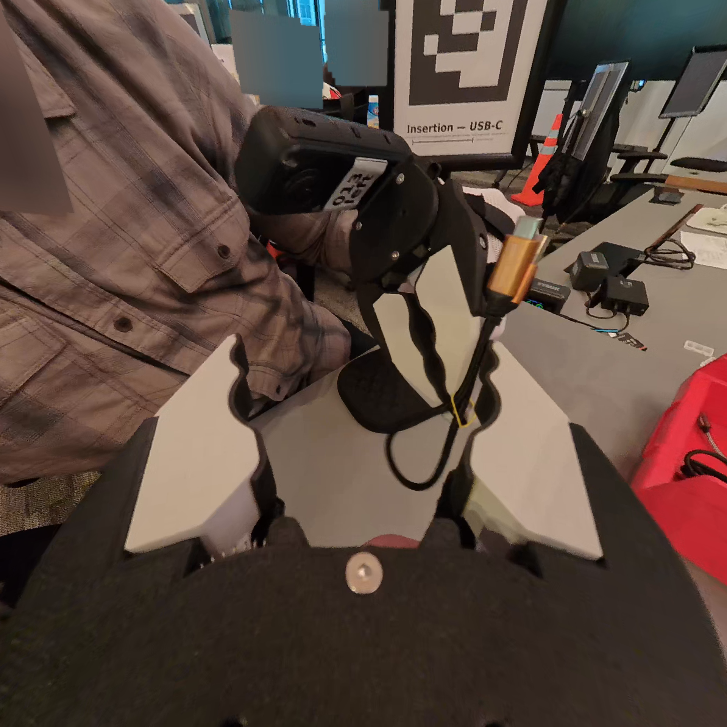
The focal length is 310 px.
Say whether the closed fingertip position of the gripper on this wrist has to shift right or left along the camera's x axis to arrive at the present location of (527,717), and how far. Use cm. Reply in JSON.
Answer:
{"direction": "right", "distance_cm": 2.0}

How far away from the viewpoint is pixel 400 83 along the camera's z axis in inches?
18.61

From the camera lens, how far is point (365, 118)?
1.305 m

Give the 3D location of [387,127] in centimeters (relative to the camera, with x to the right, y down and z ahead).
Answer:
(4.0, -39.4, 50.8)

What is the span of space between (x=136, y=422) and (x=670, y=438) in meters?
0.483

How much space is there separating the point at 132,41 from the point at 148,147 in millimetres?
68

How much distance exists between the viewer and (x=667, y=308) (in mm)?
618

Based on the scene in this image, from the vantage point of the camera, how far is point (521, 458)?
0.074 meters

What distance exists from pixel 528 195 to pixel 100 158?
3.784 meters

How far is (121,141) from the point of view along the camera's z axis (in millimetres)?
230

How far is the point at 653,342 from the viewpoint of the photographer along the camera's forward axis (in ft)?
1.782

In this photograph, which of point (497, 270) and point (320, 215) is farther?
point (320, 215)

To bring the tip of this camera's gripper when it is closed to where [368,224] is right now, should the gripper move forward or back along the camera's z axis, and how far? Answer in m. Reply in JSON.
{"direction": "forward", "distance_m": 0.045}

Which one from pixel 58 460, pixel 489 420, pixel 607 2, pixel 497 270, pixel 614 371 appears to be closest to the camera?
pixel 489 420

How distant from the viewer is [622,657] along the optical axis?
0.144ft

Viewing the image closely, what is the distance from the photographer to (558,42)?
2642 millimetres

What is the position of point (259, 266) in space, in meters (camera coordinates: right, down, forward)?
(-0.127, -0.118, 0.371)

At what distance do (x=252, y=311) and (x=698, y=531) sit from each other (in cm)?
44.4

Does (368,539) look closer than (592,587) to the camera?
No

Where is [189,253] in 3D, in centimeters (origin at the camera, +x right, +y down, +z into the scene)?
(-15.6, -9.8, 27.3)

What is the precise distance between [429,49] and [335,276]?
1.752 metres

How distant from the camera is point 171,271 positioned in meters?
0.263

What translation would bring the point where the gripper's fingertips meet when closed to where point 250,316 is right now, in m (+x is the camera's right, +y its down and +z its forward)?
(-0.128, -0.038, 0.193)

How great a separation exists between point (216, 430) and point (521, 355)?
1.497ft

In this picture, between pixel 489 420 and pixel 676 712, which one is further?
pixel 489 420

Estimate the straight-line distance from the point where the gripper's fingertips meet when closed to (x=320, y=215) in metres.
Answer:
0.300

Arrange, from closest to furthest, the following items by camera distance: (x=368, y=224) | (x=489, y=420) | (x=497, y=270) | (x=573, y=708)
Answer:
(x=573, y=708), (x=489, y=420), (x=497, y=270), (x=368, y=224)
